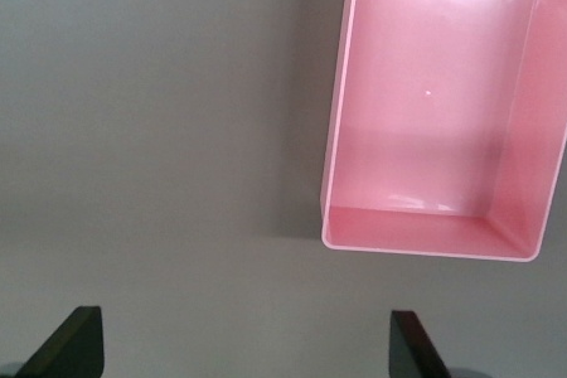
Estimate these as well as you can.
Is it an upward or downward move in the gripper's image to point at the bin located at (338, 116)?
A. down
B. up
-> B.
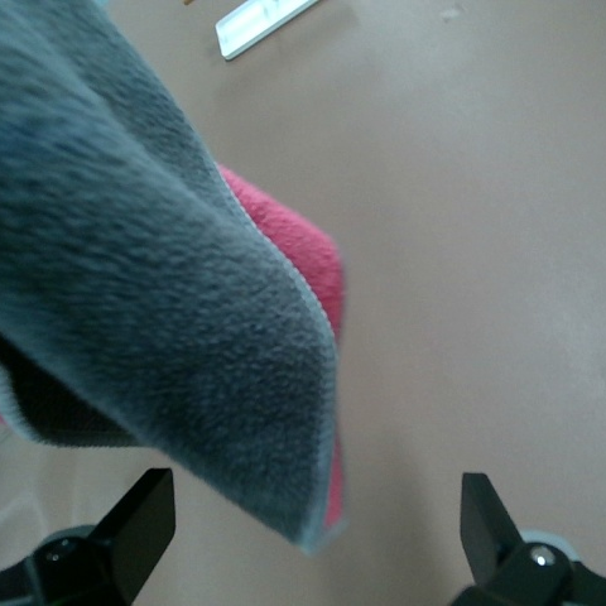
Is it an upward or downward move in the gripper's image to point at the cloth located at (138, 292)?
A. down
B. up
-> B.
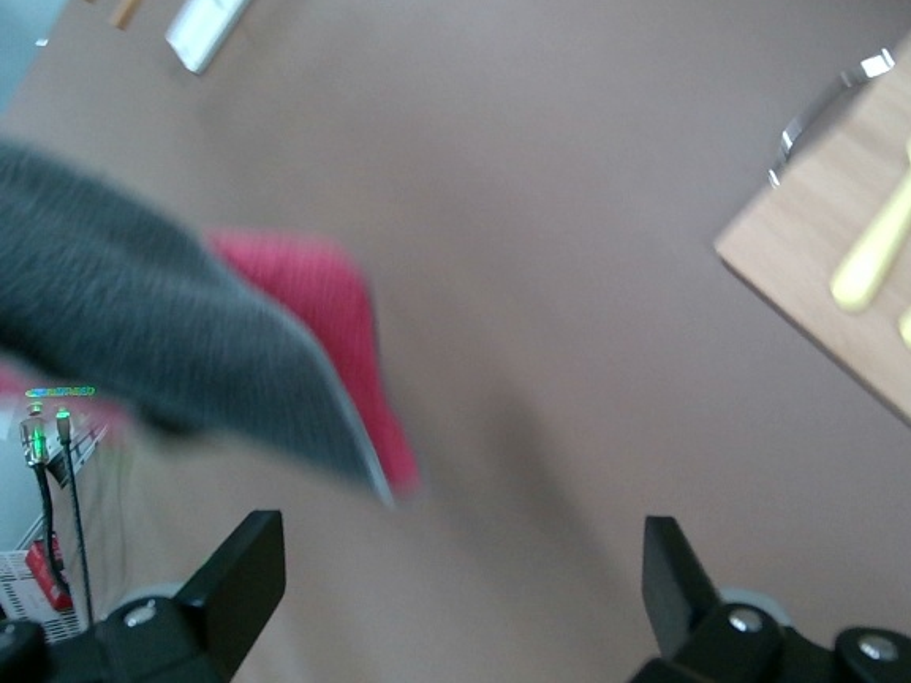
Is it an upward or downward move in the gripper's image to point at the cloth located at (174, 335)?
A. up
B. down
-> A.
